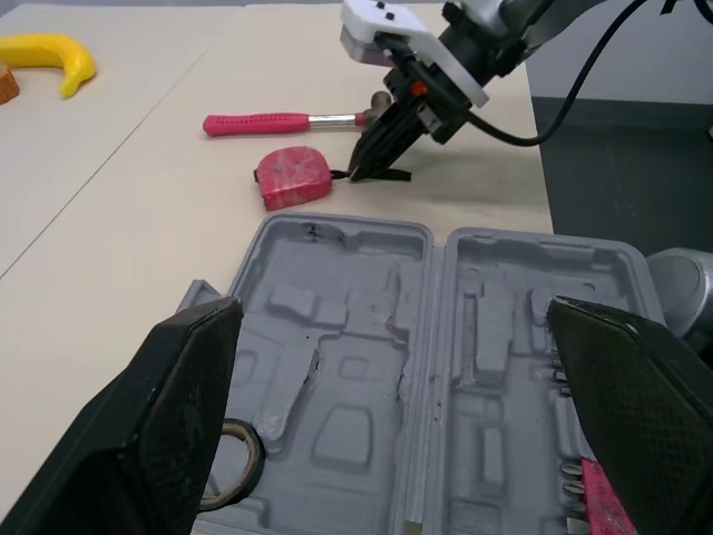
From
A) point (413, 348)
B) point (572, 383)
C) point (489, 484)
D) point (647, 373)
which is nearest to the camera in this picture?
point (647, 373)

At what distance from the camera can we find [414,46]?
28.1cm

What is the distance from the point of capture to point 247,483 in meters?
0.221

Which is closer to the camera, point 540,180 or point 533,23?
point 533,23

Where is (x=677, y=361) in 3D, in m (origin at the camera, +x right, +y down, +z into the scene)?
(0.048, 0.014, 0.066)

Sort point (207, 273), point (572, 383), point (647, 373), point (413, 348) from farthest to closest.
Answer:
point (207, 273)
point (413, 348)
point (572, 383)
point (647, 373)

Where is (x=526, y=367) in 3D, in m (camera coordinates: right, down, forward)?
(0.098, 0.059, 0.255)

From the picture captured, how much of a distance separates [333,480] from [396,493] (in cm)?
3.3

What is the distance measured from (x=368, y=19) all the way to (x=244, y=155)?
0.205 metres

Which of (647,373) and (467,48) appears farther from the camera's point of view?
(467,48)

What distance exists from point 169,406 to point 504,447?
20.9 cm

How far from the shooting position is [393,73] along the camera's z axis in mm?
316

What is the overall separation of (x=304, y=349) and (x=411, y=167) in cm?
20.1

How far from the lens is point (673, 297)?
0.339 metres

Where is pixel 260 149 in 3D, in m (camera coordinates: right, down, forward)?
(-0.097, -0.114, 0.430)

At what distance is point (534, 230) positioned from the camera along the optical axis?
33.1cm

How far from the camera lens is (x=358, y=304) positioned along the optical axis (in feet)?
0.968

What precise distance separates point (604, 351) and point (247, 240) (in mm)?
303

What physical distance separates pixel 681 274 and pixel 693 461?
35.0 centimetres

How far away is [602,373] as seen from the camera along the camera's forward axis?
7.9 centimetres

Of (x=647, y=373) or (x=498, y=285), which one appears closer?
(x=647, y=373)

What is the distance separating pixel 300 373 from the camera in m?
0.263

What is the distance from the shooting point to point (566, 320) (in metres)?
0.093
